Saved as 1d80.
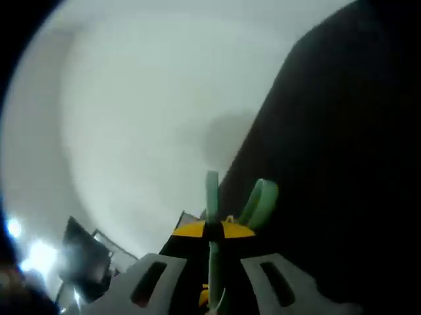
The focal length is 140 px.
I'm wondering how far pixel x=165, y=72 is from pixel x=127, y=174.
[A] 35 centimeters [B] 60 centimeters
[B]
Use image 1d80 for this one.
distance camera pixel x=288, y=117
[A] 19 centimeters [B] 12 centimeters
[A]
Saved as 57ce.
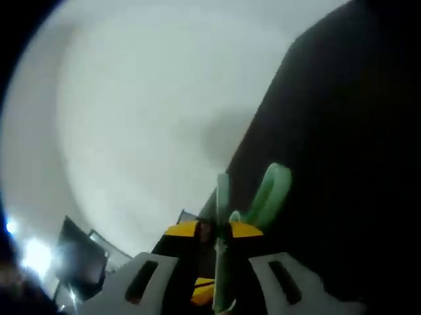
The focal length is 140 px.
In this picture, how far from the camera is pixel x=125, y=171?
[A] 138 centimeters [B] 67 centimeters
[B]
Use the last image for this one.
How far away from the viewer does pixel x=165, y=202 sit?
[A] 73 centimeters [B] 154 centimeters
[A]
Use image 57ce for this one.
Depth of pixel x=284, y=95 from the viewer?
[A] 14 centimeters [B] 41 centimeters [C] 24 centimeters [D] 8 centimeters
[C]
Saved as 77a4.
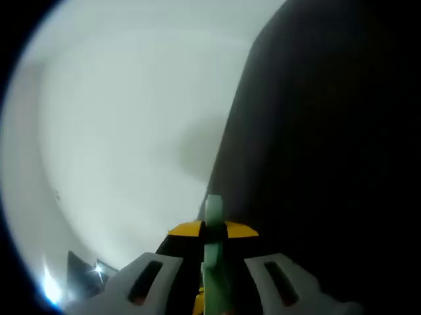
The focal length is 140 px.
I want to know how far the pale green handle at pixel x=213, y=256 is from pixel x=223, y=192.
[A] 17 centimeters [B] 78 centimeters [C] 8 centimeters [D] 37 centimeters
[A]
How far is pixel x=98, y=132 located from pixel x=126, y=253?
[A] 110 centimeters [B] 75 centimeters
[A]
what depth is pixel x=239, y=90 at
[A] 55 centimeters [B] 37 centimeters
[B]
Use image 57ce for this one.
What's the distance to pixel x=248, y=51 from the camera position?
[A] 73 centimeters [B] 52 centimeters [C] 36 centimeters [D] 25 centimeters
[C]
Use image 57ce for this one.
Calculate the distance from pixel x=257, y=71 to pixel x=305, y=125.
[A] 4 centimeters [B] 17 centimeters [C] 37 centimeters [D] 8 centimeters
[C]
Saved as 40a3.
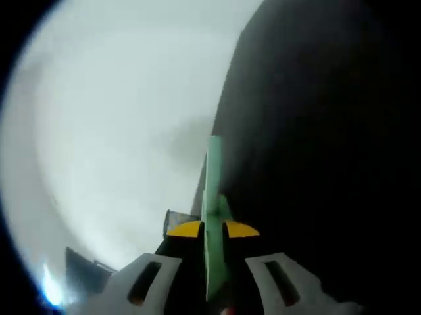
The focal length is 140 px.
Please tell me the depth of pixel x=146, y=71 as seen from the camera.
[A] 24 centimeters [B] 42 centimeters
[B]
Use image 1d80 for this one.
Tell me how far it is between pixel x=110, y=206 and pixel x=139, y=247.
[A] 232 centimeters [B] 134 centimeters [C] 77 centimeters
[C]
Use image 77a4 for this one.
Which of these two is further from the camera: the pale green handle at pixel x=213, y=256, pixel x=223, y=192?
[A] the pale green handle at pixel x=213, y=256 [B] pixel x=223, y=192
[B]
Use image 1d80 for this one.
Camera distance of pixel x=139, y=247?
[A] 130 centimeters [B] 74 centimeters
[A]
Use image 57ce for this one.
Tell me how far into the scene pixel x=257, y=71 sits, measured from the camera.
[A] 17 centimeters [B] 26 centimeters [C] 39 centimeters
[C]
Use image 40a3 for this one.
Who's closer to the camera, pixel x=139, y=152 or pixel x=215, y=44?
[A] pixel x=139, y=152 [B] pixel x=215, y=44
[B]
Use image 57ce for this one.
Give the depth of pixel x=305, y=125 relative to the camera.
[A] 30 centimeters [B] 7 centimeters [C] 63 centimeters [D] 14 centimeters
[D]
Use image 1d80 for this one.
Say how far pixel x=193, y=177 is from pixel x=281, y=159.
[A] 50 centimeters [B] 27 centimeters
[A]
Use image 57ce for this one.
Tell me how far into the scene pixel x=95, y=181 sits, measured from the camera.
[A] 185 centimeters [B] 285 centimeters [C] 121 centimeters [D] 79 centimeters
[D]
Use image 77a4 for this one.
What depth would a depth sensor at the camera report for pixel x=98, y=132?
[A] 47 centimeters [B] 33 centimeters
[A]
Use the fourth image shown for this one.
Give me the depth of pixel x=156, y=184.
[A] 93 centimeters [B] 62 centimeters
[B]
